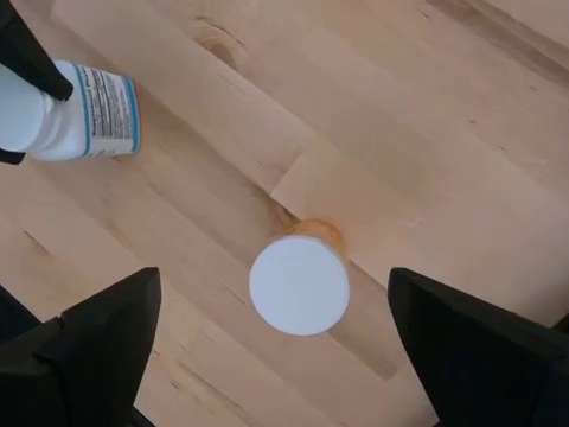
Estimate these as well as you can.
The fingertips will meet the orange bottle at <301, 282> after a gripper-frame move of 15 mm right, 31 mm down and 52 mm forward.
